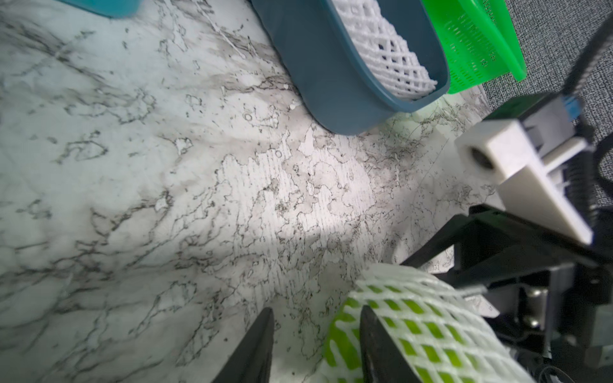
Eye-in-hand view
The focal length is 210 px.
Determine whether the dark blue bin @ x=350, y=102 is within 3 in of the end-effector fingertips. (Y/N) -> N
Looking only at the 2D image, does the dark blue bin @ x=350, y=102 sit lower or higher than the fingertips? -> higher
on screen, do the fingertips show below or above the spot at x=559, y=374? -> above
